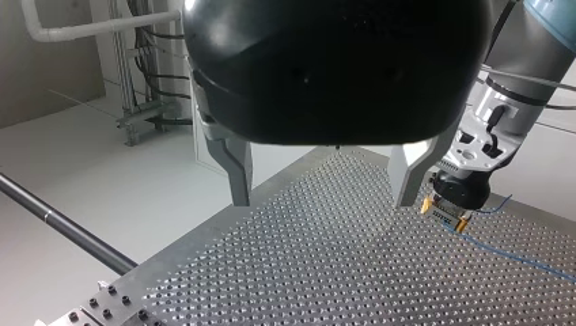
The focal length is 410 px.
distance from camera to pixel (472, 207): 0.562 m
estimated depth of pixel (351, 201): 0.844 m
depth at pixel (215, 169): 2.192 m
